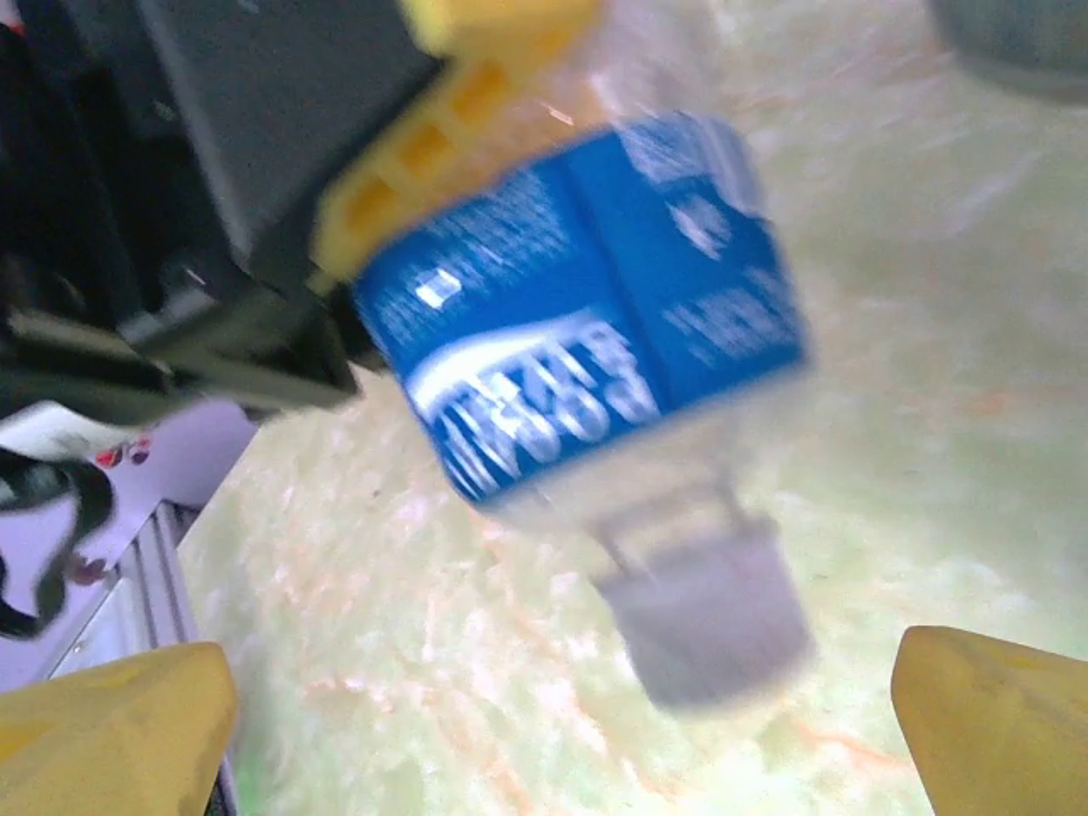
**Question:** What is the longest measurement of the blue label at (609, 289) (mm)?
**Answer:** About 61mm

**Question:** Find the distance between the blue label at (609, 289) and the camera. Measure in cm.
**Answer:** About 8.9cm

